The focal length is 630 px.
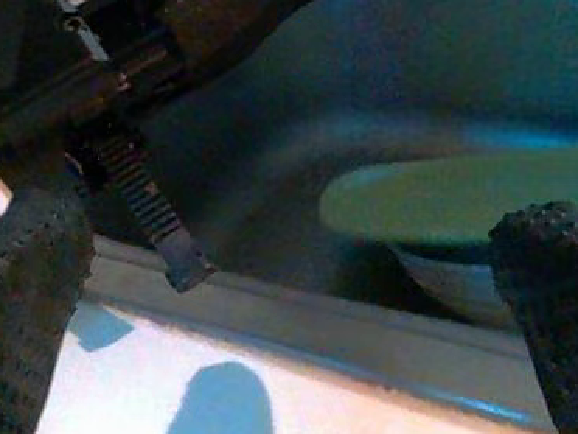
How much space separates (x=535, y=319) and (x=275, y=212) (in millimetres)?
434

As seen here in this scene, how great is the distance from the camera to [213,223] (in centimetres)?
50.4

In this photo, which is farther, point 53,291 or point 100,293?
point 100,293

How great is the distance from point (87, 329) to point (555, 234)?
168 millimetres

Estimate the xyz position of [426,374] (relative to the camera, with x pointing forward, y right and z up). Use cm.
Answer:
(17.5, 3.7, -4.2)

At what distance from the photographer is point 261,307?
0.676ft

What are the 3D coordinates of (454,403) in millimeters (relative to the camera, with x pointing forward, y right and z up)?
(168, 42, -48)

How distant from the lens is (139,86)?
148 mm

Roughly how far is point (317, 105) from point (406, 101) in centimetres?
7.8

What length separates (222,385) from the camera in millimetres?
187

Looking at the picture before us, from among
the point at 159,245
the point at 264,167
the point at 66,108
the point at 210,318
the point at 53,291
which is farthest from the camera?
the point at 264,167

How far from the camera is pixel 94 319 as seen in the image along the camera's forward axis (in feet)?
0.71

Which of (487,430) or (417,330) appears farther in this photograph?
(417,330)

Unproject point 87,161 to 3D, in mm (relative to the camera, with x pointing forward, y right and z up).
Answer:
(155, -52, 14)

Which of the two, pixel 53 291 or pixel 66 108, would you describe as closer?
pixel 53 291

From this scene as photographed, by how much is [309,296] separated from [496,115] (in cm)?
36.1

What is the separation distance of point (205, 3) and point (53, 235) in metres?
0.08

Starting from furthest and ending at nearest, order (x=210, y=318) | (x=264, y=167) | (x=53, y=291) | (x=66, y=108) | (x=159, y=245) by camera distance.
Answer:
1. (x=264, y=167)
2. (x=210, y=318)
3. (x=159, y=245)
4. (x=66, y=108)
5. (x=53, y=291)

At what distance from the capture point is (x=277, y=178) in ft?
1.80

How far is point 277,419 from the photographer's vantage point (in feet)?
0.57

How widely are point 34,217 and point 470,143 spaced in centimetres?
47.9

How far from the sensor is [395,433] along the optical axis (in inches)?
6.52

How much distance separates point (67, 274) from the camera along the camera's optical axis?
0.09 meters
